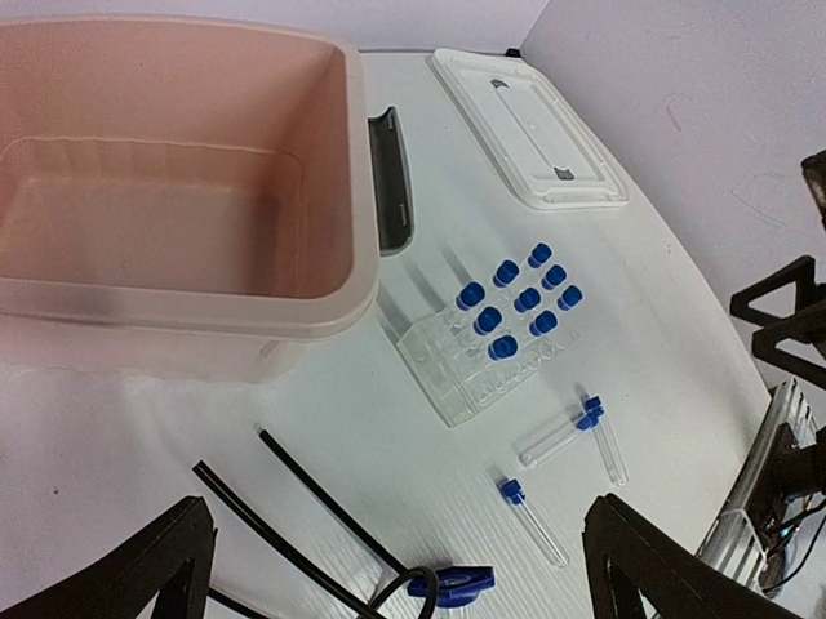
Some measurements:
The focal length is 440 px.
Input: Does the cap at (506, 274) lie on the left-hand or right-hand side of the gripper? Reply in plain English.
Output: Easy: right.
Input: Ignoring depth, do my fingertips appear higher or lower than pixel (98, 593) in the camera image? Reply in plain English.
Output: The fingertips are higher in the camera image.
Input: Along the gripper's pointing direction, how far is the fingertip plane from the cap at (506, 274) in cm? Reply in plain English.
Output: 20.1 cm.
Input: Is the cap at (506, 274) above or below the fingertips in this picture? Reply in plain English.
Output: The cap at (506, 274) appears above the fingertips in the picture.
